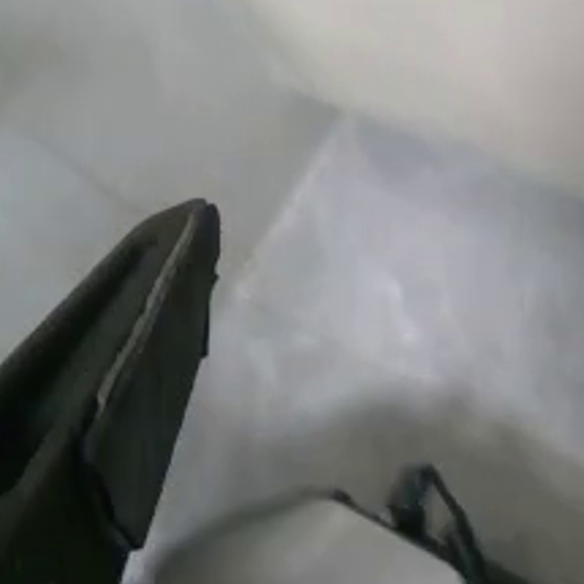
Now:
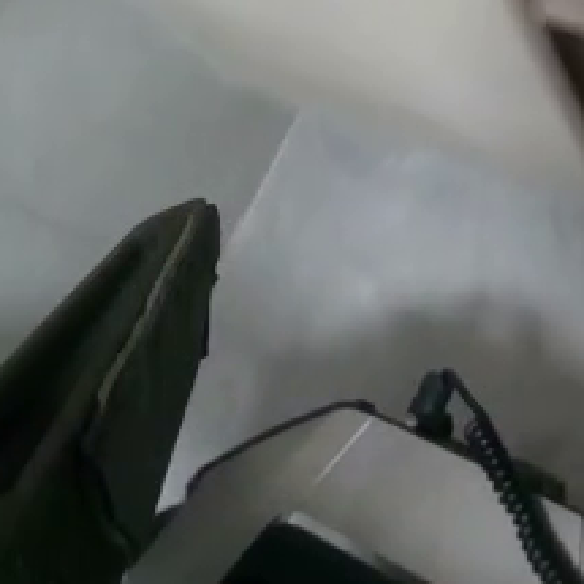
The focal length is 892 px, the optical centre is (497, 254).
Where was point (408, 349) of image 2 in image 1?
[392, 431]
